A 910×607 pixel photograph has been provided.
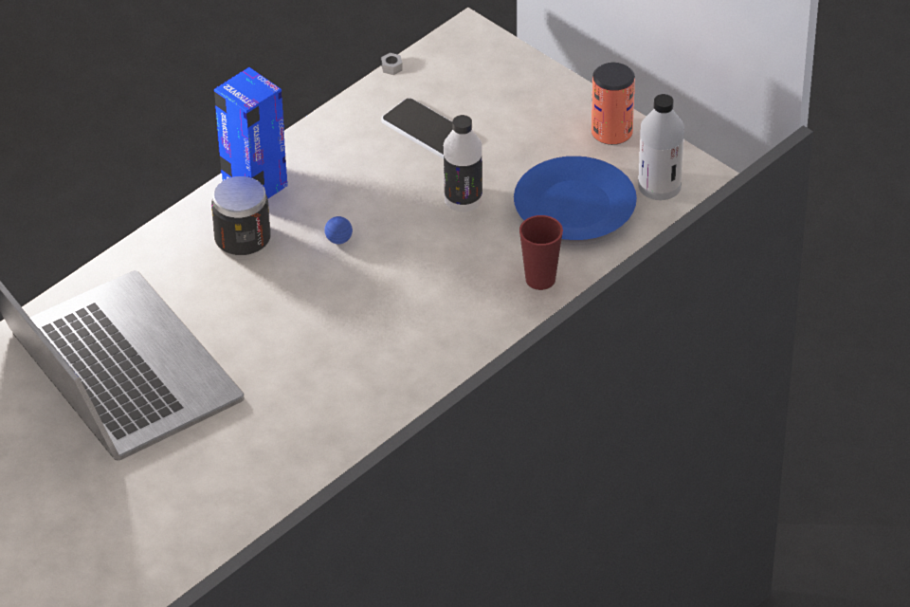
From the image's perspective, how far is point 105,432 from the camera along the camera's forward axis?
4480 millimetres

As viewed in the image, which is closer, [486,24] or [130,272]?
[130,272]

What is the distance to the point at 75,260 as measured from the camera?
617.2 centimetres

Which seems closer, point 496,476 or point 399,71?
point 496,476

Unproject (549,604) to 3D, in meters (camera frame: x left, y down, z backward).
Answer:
(-0.147, 0.469, -4.927)

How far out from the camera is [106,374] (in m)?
4.643

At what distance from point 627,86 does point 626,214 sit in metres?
0.208

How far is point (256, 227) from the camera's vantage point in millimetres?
4796

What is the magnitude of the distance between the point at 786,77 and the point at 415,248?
65.0 centimetres

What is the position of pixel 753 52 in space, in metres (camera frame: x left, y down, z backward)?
(-0.470, -0.395, -4.984)

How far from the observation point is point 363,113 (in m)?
5.063

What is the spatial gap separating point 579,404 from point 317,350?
39.7cm

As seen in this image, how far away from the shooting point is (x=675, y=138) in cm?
482.7

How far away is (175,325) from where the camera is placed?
4713 mm

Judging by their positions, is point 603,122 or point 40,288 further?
point 40,288

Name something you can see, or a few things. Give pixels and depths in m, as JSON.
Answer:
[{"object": "box", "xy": [251, 130], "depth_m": 4.800}, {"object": "plate", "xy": [577, 195], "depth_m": 4.914}]

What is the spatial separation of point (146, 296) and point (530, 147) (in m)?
0.674

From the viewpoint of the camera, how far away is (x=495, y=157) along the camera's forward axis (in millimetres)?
4984
